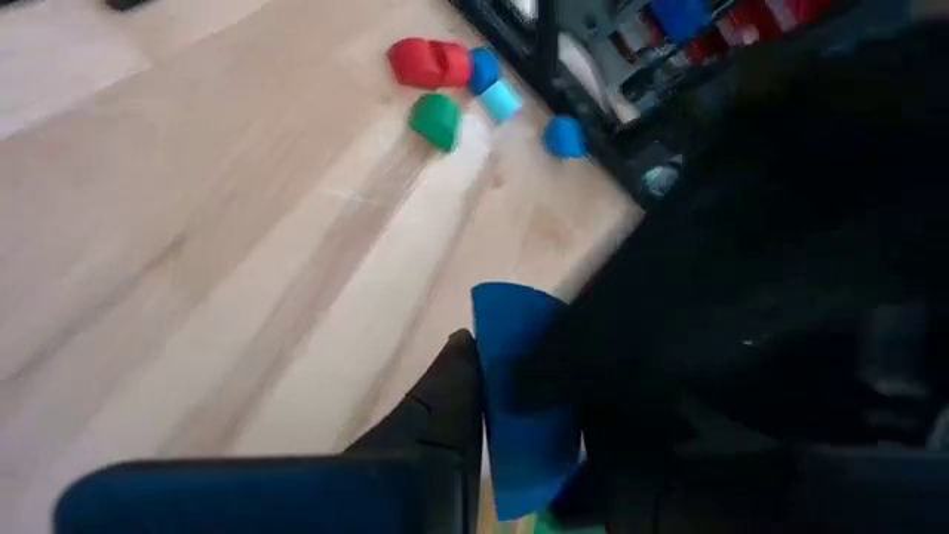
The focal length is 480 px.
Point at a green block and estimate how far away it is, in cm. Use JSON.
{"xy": [436, 111], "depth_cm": 34.2}
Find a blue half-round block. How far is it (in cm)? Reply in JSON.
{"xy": [561, 132], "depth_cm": 45.4}
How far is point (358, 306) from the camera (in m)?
0.255
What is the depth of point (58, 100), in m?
0.197
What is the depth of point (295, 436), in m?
0.209
